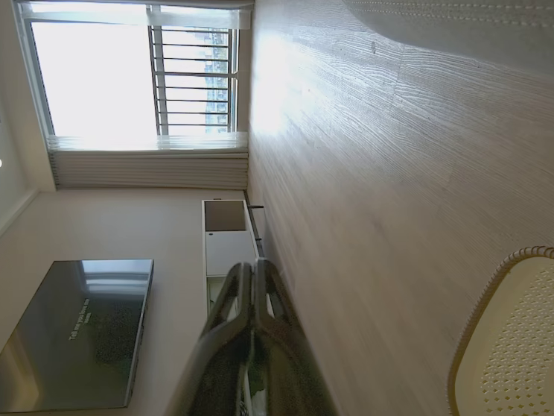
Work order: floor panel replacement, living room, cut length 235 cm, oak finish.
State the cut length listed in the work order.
235 cm
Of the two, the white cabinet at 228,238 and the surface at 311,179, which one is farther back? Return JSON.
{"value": "white cabinet at 228,238"}
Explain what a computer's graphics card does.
A graphics card processes and renders the images shown on a display.
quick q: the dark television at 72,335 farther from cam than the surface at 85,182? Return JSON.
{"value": false}
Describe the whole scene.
The photo shows a bright room turned on its side, with a wood-look floor, pale walls and a large window with railings outside. A dark screen is mounted on the wall above low furniture, and a cream item with a perforated pattern is partly visible at the edge. A dark gripper reaches into view from the bottom.
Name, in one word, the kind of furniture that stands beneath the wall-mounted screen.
Cabinet
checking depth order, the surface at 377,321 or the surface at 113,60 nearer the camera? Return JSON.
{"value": "surface at 377,321"}
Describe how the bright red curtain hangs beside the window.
The curtain beside the window is not red; it is a pale beige or off-white and hangs in folds.
